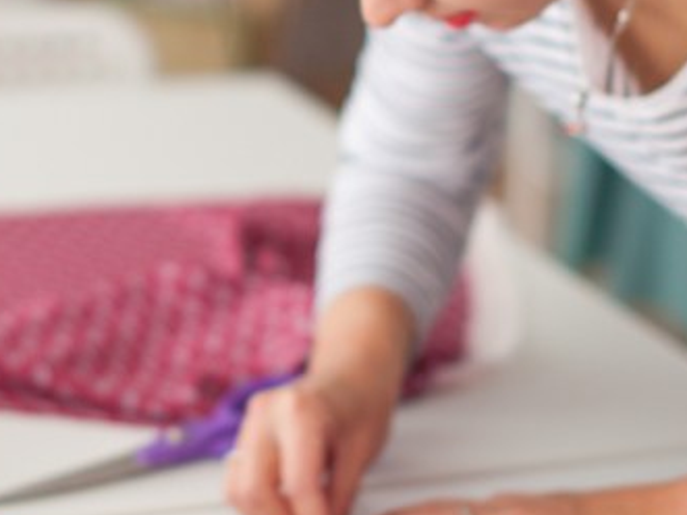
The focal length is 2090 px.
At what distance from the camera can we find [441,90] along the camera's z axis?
4.76 feet

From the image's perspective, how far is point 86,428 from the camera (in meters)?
1.43

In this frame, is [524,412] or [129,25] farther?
[129,25]

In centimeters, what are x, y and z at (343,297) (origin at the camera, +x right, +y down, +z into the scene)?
(0, 3, 145)

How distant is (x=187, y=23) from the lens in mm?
3648

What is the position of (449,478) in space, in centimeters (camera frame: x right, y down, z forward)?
(7, 15, 141)

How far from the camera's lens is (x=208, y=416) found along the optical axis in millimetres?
1443

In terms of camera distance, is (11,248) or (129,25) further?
(129,25)

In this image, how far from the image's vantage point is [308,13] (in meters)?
3.51

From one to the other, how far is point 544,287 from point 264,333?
306 mm

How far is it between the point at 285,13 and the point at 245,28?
137mm

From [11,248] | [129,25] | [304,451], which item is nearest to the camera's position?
[304,451]

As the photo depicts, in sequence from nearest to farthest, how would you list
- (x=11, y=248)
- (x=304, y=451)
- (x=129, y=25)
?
(x=304, y=451), (x=11, y=248), (x=129, y=25)

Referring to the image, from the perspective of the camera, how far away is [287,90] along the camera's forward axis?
7.13 ft

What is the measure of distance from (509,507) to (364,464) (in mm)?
115

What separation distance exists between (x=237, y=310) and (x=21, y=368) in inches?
7.9

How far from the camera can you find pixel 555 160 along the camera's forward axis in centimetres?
315

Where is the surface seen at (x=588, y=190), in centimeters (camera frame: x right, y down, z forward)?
(35, -10, 305)

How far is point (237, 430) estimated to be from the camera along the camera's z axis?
1404mm

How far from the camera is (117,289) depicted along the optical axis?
5.19 ft

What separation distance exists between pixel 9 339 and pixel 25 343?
0.5 inches

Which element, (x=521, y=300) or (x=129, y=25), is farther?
(x=129, y=25)

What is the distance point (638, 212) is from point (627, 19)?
1.71 m
